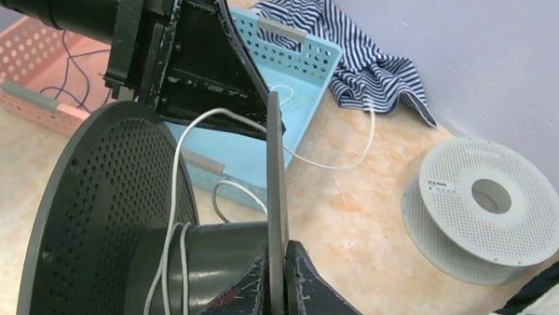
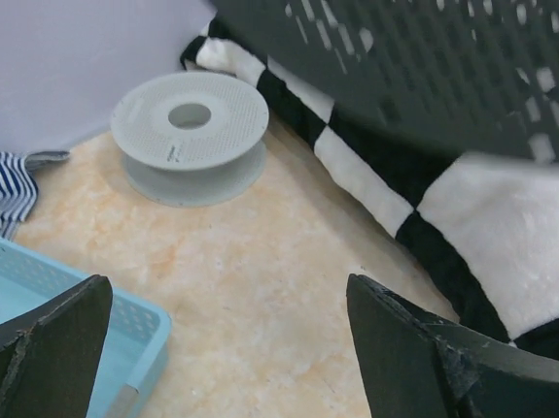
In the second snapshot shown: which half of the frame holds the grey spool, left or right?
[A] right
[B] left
B
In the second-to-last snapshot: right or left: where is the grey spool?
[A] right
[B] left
A
